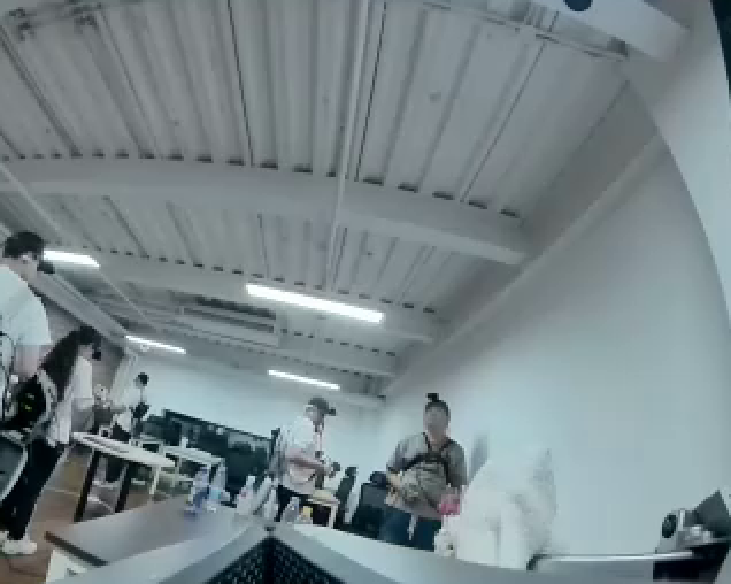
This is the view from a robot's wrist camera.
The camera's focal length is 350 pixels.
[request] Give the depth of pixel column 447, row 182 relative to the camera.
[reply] ~250.8 cm.
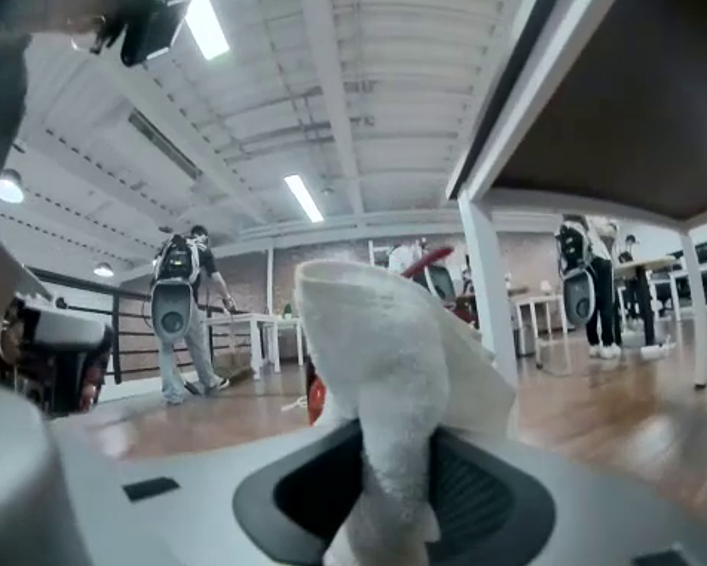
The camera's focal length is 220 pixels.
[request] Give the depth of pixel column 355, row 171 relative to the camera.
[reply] ~314.2 cm.
